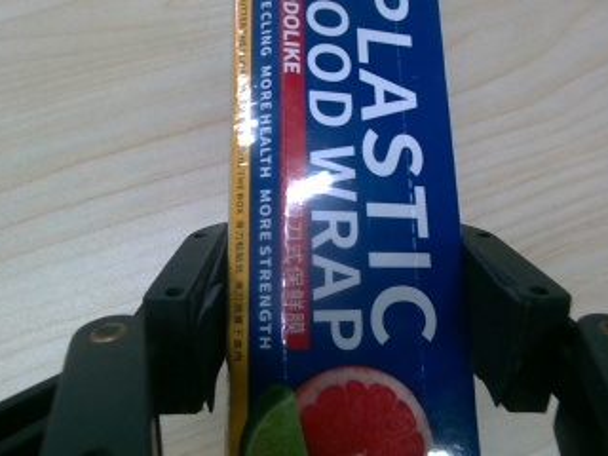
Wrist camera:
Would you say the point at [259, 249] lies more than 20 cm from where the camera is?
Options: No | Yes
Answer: No
